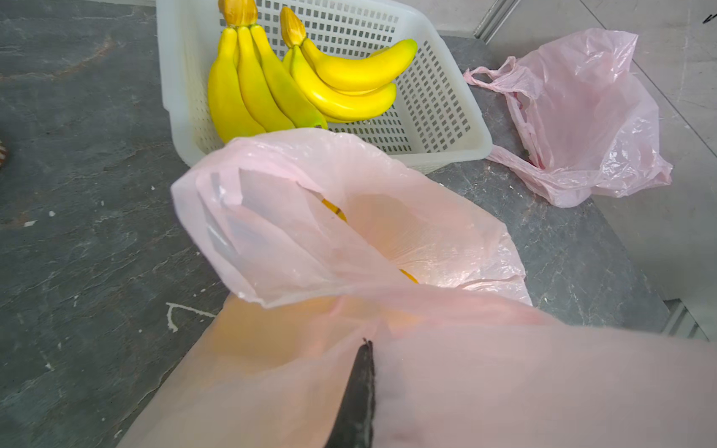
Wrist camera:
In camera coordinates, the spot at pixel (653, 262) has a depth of 57.2 cm.
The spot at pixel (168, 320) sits 26.4 cm from the camera.
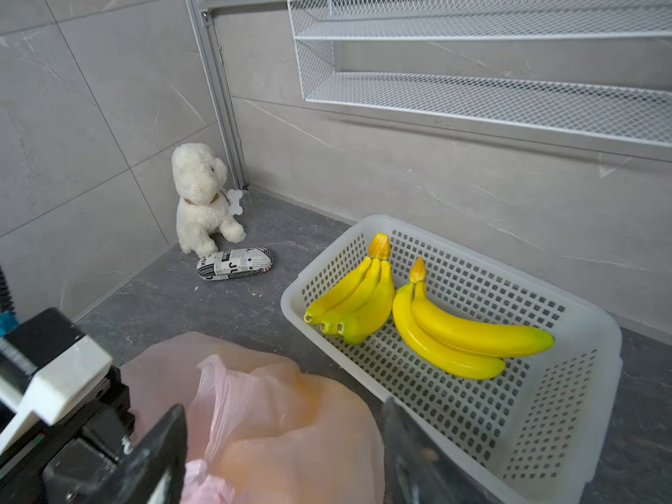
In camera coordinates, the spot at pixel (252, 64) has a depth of 63.5 cm.
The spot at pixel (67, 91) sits 45.6 cm from the camera.
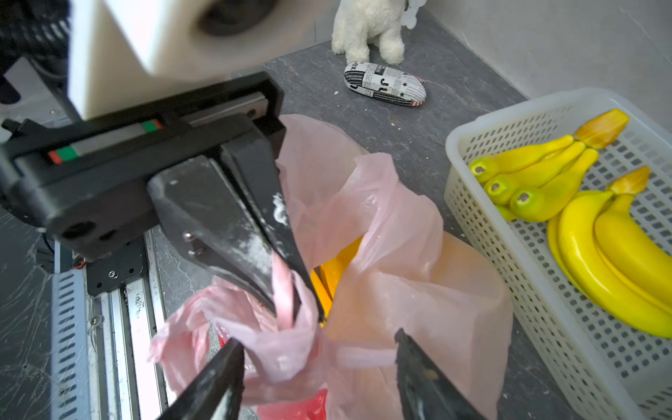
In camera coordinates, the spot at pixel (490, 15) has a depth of 49.3 cm.
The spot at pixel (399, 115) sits 44.1 cm from the camera.
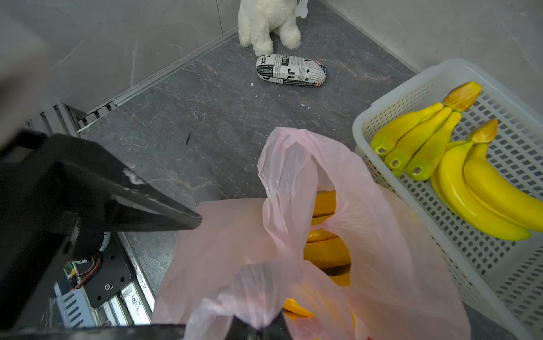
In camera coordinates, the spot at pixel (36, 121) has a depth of 41.5 cm.
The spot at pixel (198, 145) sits 39.7 cm from the camera.
